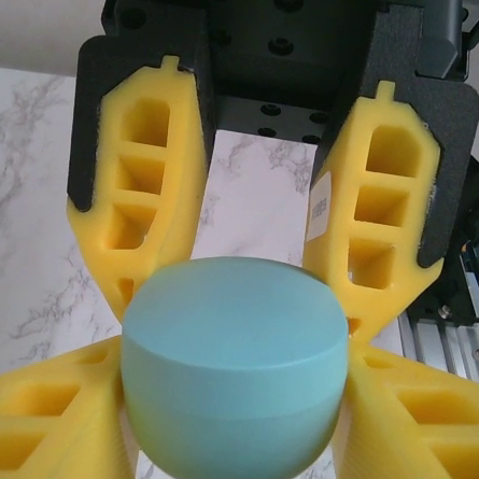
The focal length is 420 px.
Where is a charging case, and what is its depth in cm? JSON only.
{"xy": [233, 372], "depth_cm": 5.8}
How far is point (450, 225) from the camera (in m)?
0.09
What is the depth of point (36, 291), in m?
0.42
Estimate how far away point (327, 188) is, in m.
0.10
